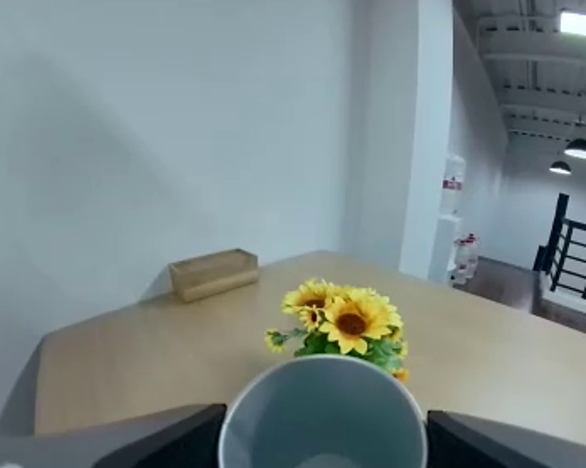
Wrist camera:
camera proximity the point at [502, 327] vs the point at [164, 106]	The point at [502, 327].
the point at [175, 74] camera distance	64 cm.
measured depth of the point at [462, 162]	164 cm.
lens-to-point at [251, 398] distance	8 cm.
